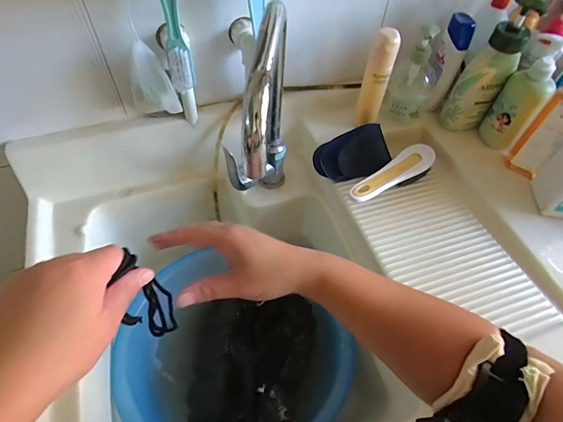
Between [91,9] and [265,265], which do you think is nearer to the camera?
[265,265]

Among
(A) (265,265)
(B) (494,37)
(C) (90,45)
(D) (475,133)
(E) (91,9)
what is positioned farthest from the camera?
(D) (475,133)

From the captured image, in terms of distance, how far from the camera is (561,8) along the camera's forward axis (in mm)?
567

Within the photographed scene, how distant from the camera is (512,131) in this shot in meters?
0.608

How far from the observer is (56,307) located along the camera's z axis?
219mm

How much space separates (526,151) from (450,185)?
0.422ft

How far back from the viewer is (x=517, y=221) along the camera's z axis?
0.571 m

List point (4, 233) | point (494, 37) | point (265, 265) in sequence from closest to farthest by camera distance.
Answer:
point (265, 265) → point (494, 37) → point (4, 233)

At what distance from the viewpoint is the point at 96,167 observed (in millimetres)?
619

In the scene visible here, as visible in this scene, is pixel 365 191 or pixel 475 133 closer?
pixel 365 191

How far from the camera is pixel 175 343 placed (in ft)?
2.143

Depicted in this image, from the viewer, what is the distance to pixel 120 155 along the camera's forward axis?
2.045ft

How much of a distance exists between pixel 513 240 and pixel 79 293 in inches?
23.10

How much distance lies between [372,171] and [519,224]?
0.239m

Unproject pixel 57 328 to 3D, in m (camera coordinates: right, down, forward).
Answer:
(-0.134, 0.070, 0.217)

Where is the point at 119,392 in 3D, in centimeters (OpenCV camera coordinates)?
(-23.2, 25.9, 51.9)

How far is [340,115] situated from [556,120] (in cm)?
32.7

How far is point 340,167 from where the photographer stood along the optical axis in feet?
2.014

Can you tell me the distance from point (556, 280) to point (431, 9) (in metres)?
0.470

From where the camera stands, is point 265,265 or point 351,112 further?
point 351,112

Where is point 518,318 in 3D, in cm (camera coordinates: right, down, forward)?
(33.3, 15.1, 51.2)

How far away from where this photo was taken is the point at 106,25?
1.568 ft

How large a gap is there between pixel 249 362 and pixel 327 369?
0.149 m
